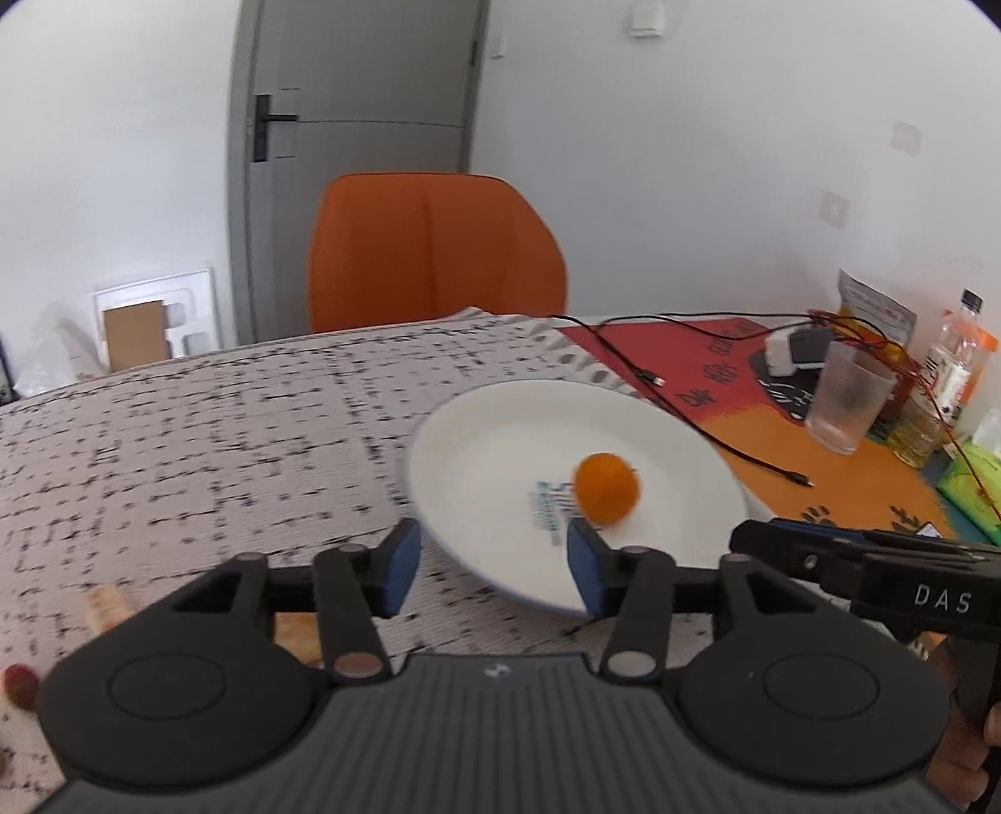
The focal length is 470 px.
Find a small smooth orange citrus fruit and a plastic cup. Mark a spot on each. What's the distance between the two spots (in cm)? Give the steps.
Small smooth orange citrus fruit: at (606, 484), depth ~ 25.1 cm
Plastic cup: at (856, 382), depth ~ 36.6 cm
Difference in the image plane ~ 31.1 cm
Depth difference = 36.6 - 25.1 = 11.5 cm
Straight-line distance = sqrt(difference in the image plane**2 + depth difference**2) = sqrt(31.1**2 + 11.5**2) = 33.2 cm
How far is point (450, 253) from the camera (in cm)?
79.2
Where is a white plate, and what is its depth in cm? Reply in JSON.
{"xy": [481, 453], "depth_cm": 30.6}
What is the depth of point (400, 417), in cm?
35.2
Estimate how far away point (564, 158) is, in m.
1.159
